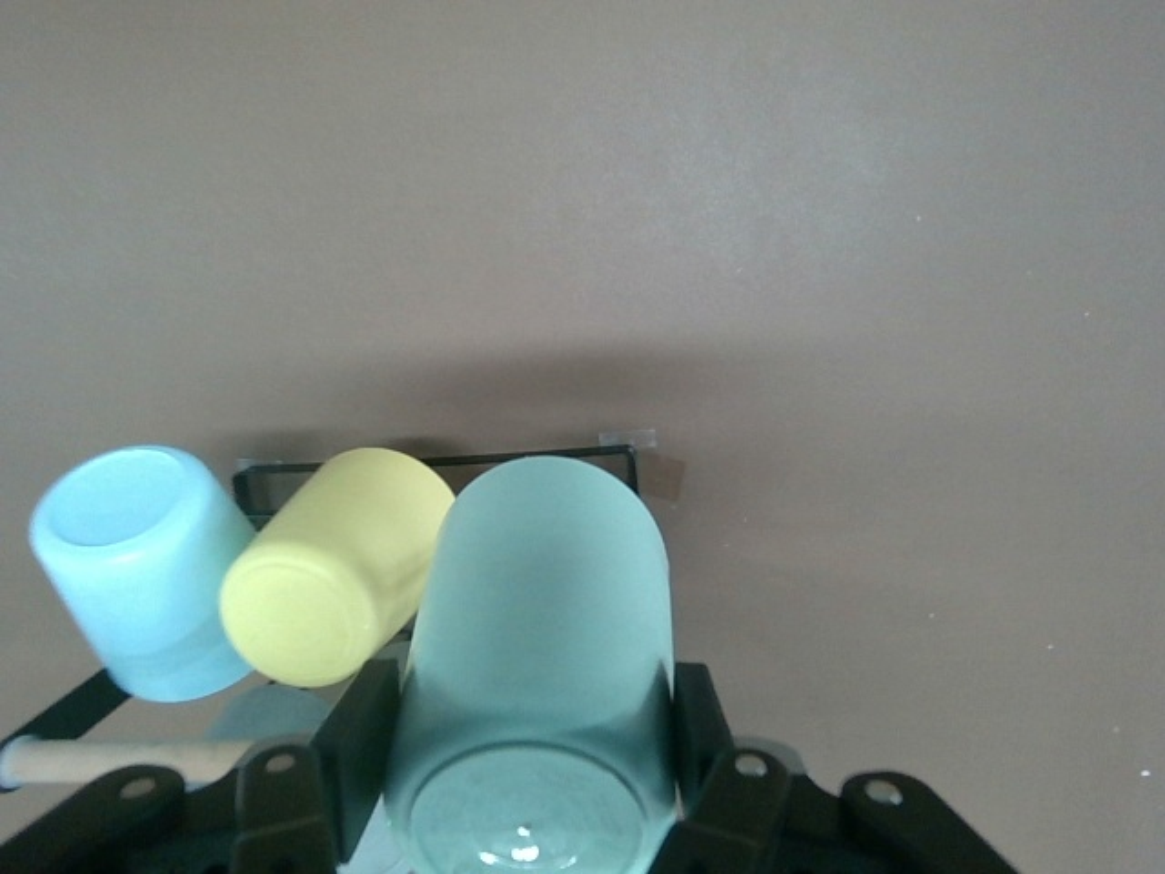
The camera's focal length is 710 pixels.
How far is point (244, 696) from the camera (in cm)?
33.0
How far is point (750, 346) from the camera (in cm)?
36.5
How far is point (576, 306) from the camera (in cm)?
36.7
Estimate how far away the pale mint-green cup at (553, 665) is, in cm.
15.2
